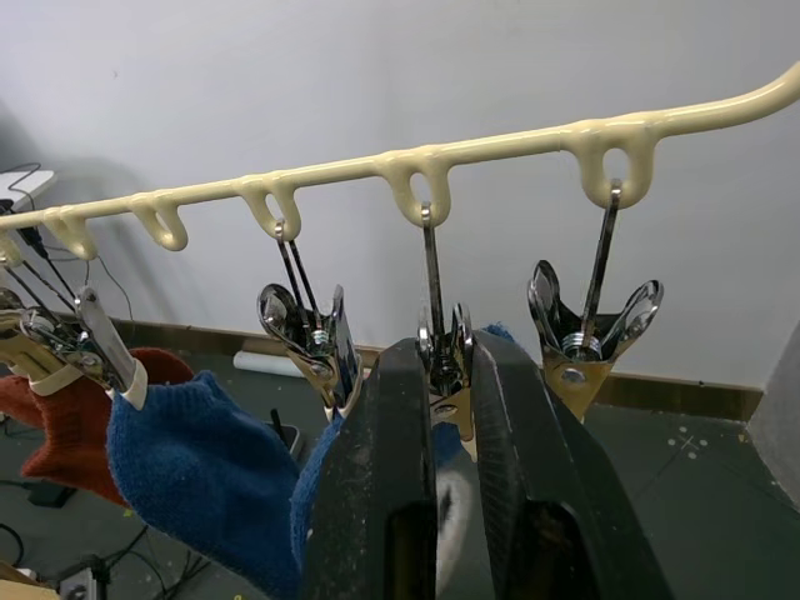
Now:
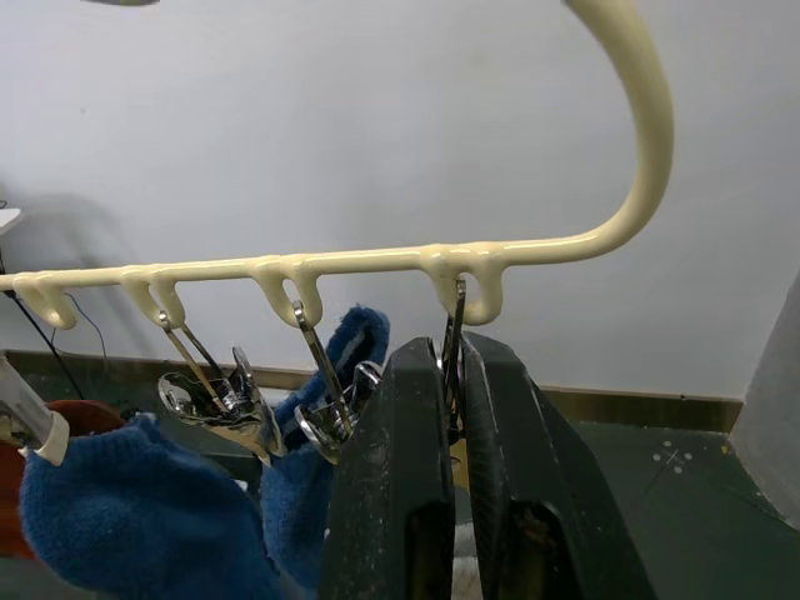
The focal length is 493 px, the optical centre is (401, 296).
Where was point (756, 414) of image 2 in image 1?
[777, 404]
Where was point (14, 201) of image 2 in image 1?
[46, 164]
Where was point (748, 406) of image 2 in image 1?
[768, 396]
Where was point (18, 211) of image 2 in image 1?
[51, 173]
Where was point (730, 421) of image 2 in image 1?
[749, 410]
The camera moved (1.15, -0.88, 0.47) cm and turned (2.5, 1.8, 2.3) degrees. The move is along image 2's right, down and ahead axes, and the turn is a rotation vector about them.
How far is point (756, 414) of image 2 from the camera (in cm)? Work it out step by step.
Same point in image 1: (777, 404)
Lens distortion: small
Corrected for the turn = (777, 404) rotated by (-2.5, -1.8, -2.3) degrees = (761, 409)
Disparity in x = 761 − 756 = 5 px, too small to triangulate
Depth by eye ≈ 88.5 cm
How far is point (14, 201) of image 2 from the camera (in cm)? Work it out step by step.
Same point in image 1: (46, 164)
Lens distortion: small
Corrected for the turn = (46, 164) rotated by (-2.5, -1.8, -2.3) degrees = (21, 199)
Disparity in x = 21 − 14 = 7 px, too small to triangulate
Depth by eye ≈ 103.0 cm
